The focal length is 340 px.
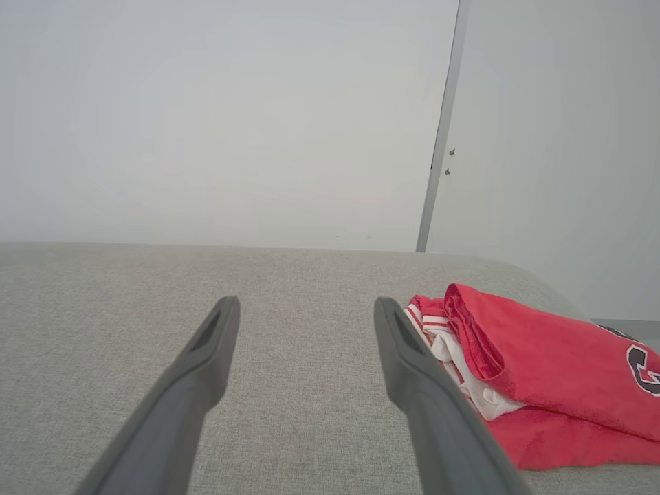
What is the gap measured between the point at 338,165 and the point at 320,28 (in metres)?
0.220

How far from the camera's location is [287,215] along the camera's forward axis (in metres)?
0.666

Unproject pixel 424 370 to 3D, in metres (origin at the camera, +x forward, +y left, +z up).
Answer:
(0.084, -0.023, -0.030)

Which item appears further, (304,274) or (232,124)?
(232,124)

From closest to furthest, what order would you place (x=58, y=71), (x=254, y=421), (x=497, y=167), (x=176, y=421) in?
(x=176, y=421)
(x=254, y=421)
(x=58, y=71)
(x=497, y=167)

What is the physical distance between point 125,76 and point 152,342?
49.9cm

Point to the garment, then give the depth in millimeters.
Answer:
(550, 371), 254 millimeters

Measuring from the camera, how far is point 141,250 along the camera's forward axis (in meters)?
0.451

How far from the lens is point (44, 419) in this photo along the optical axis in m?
0.215

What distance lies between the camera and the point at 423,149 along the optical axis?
621 mm

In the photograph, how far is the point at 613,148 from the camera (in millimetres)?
687

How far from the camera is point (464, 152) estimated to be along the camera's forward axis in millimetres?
688

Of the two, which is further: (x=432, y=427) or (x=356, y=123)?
(x=356, y=123)

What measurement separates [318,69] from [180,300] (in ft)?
1.419

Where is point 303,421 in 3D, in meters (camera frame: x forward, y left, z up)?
(0.235, 0.019, -0.121)

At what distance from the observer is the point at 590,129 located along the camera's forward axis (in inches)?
26.37

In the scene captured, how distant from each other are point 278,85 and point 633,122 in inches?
26.28

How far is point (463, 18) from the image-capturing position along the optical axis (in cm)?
53.9
